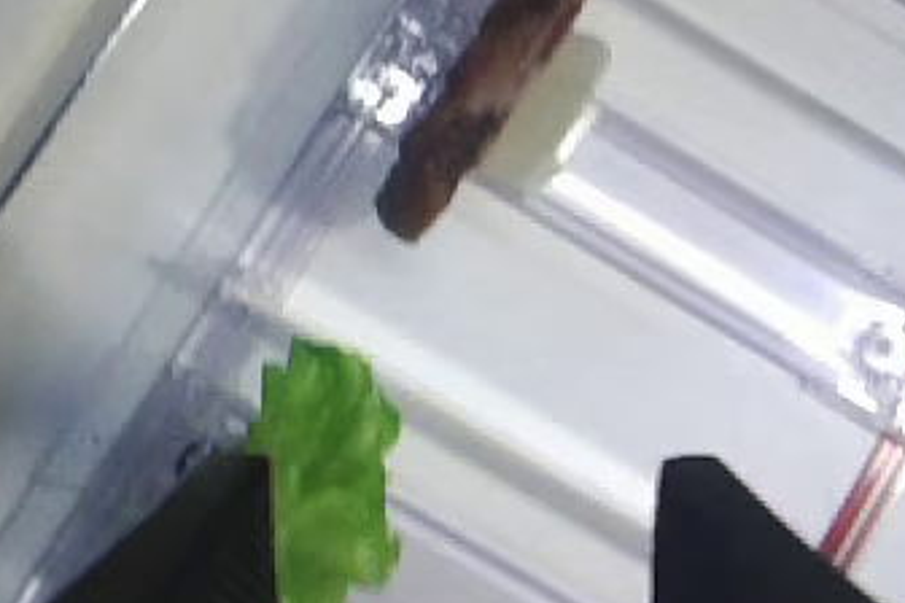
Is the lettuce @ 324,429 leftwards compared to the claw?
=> yes
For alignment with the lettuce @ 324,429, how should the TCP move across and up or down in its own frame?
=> 2.9 cm to the left / 6.1 cm down
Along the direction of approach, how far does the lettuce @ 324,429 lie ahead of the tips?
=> 12.6 cm
